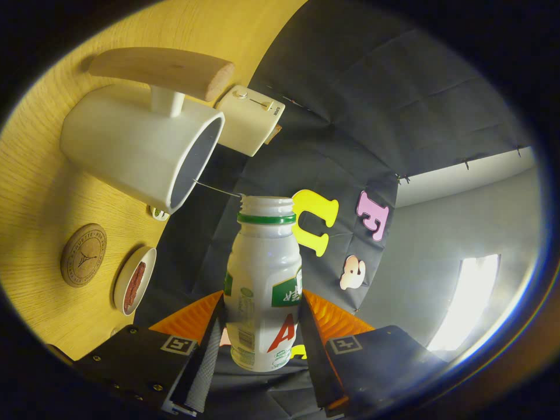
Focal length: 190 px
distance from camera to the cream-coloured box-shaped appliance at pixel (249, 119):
51 cm
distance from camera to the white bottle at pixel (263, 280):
10 cm
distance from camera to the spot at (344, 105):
91 cm
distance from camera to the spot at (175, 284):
69 cm
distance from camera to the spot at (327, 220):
108 cm
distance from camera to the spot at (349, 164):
123 cm
